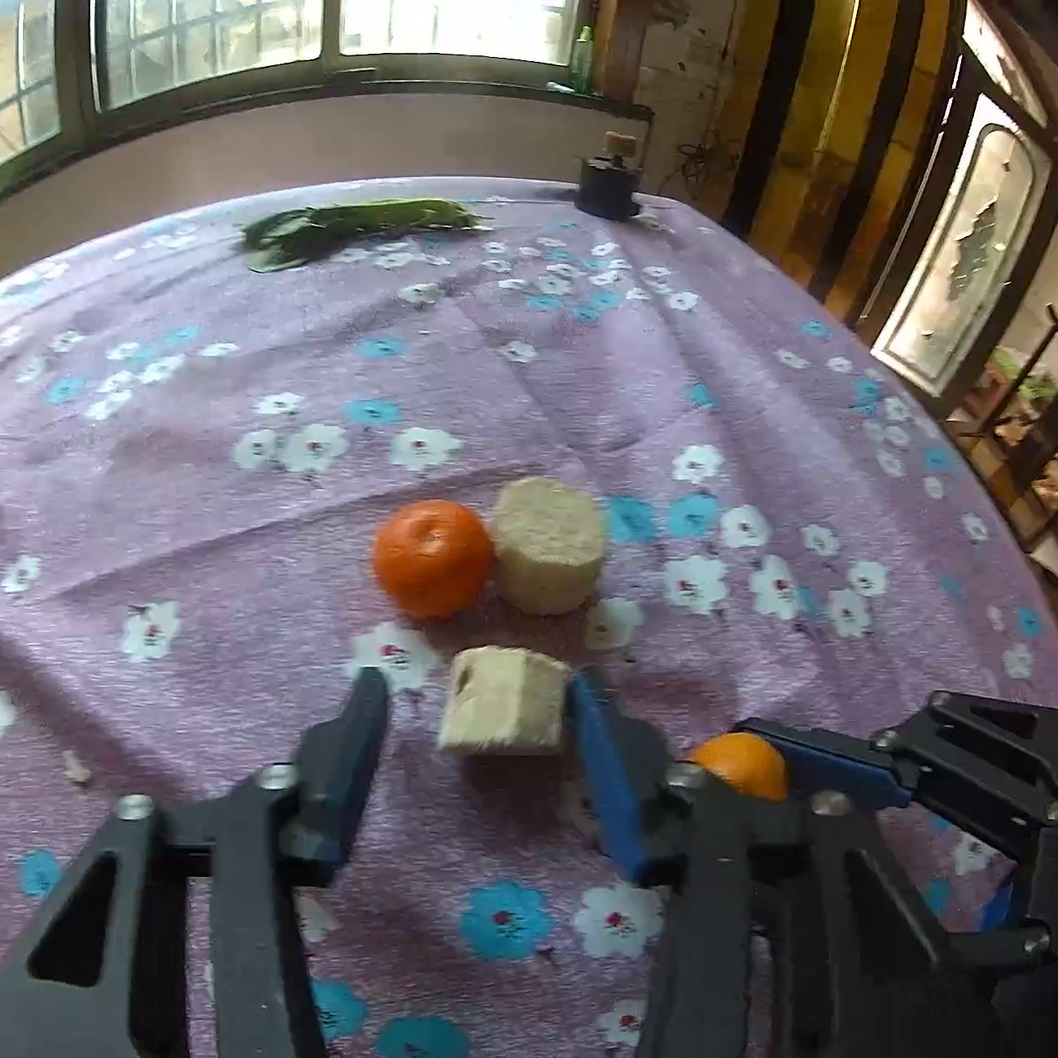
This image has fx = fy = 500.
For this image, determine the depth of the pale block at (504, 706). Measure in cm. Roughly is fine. That's 10 cm.
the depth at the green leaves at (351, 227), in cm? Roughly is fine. Depth: 31 cm.
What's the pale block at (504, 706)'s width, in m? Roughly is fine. I'd estimate 0.03 m.
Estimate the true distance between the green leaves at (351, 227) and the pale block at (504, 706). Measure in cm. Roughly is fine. I get 36 cm.
